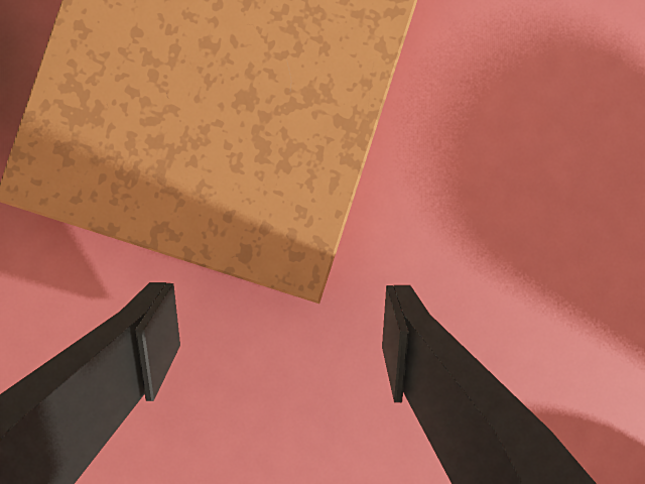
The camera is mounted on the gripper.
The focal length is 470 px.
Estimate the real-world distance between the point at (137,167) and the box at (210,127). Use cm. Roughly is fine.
2 cm.
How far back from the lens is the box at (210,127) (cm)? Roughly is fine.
13 cm.
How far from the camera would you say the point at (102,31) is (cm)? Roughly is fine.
13 cm.
